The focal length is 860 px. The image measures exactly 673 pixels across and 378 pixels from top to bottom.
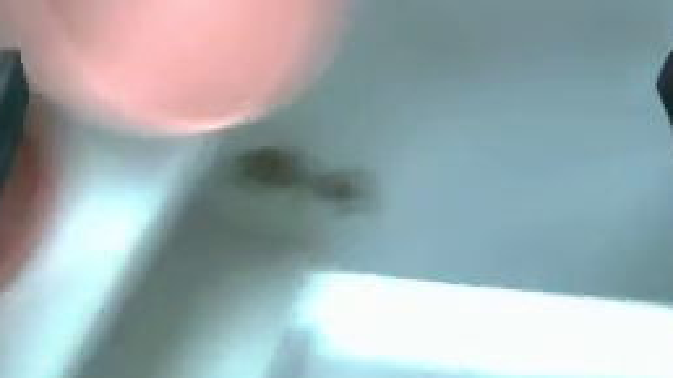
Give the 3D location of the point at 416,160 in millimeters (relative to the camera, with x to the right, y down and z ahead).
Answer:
(59, -22, 650)

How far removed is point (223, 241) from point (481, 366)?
0.284 metres

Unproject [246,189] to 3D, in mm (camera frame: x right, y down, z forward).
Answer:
(-74, 0, 704)

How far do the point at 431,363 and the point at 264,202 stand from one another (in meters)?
0.258

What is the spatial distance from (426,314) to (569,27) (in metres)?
0.408

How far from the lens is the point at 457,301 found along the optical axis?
882 millimetres

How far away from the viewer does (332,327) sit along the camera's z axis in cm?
86.9

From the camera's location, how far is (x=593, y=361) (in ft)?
2.777

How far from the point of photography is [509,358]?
2.797ft

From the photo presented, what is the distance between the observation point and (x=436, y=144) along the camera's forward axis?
63.3 centimetres

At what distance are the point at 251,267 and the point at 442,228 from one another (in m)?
0.176

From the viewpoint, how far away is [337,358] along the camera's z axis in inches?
33.26

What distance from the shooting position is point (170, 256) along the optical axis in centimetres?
76.5

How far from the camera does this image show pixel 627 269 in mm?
713

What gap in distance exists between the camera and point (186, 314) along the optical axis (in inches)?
28.86

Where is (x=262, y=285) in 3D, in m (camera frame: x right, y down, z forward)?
(-0.065, 0.084, 0.756)
